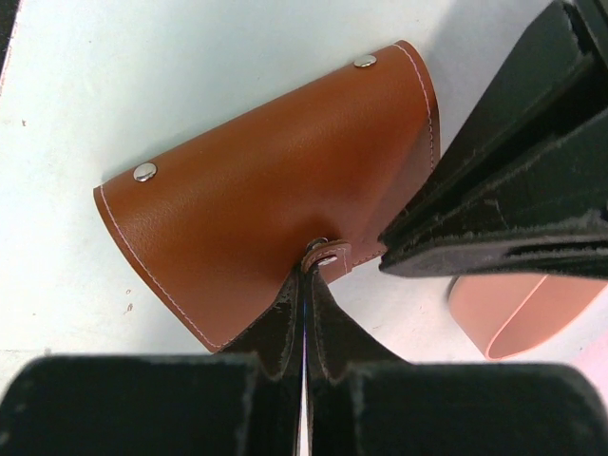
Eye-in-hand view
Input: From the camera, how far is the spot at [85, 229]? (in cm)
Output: Roughly 13.1 cm.
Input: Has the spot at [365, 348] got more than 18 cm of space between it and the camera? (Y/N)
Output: N
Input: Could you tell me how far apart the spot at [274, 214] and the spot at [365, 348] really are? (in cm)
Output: approx 6.1 cm
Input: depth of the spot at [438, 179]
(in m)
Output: Roughly 0.111 m from the viewpoint.
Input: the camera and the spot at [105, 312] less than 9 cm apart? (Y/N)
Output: N
